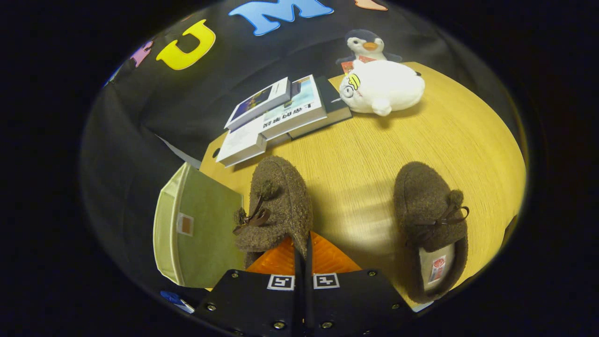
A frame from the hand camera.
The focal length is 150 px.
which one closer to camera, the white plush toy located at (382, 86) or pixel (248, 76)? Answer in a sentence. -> Weighing the white plush toy located at (382, 86) against pixel (248, 76) for camera distance, the nearer is the white plush toy located at (382, 86).
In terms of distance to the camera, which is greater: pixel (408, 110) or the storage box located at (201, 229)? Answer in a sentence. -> Depth comparison of pixel (408, 110) and the storage box located at (201, 229): the farther is pixel (408, 110).
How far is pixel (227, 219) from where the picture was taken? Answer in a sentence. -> Seen from the camera, pixel (227, 219) lies at a depth of 0.275 m.
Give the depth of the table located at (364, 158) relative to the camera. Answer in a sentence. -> The range from the camera to the table located at (364, 158) is 0.258 m.
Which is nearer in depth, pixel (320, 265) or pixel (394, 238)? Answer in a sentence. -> Out of pixel (320, 265) and pixel (394, 238), closest to the camera is pixel (320, 265).
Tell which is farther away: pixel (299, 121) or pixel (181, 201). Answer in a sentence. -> Of pixel (299, 121) and pixel (181, 201), the camera is farther from pixel (299, 121).
